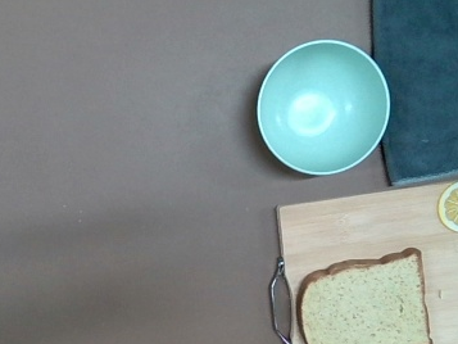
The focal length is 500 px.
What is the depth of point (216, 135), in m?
0.557
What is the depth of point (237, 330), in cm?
59.1
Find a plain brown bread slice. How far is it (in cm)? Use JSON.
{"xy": [362, 307], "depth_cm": 55.2}
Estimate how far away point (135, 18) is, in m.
0.541
